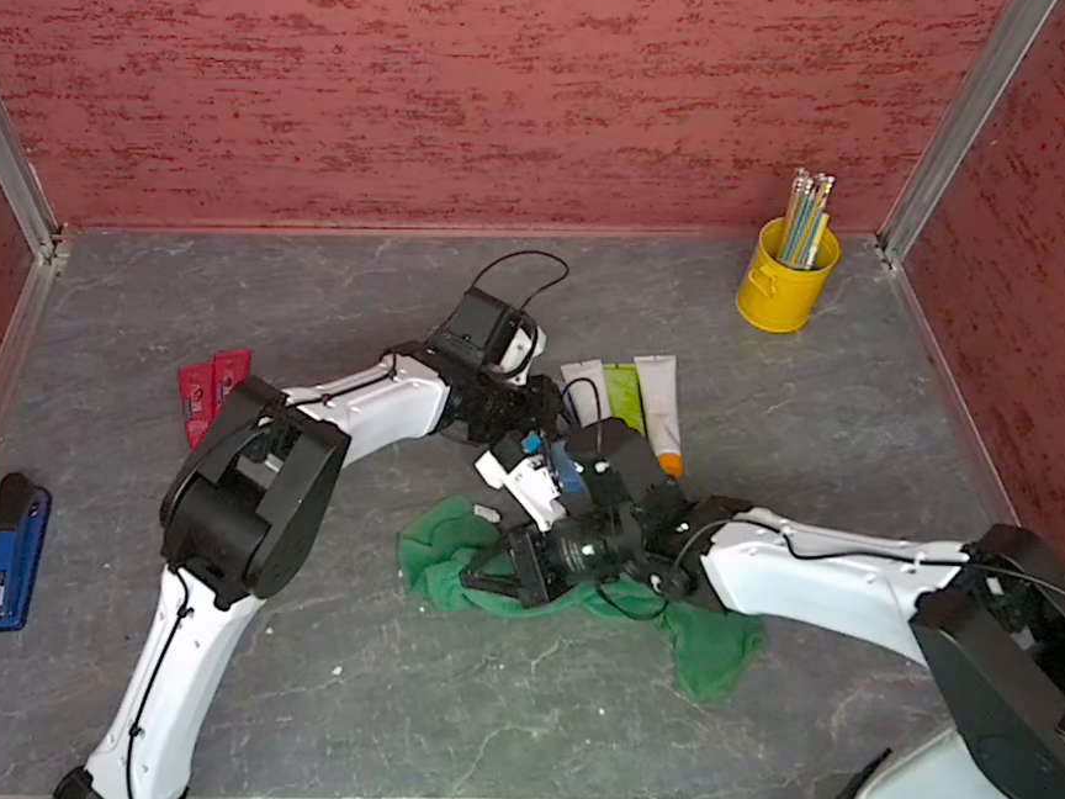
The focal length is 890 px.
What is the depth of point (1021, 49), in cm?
101.6
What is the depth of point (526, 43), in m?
1.03
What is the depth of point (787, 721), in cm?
83.8
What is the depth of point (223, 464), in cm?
61.1
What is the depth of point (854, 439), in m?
1.04
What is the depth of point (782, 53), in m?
1.04
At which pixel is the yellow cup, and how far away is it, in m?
(775, 296), 1.081 m
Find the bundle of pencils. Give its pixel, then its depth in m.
(812, 192), 1.054 m
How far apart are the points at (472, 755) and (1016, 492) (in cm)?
70.5
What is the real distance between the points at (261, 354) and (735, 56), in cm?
66.8
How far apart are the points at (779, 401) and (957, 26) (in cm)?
47.6
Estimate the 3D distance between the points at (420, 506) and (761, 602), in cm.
43.5
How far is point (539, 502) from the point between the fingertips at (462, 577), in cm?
11.1
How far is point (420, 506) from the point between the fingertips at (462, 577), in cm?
14.8
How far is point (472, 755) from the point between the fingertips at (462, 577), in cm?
15.7
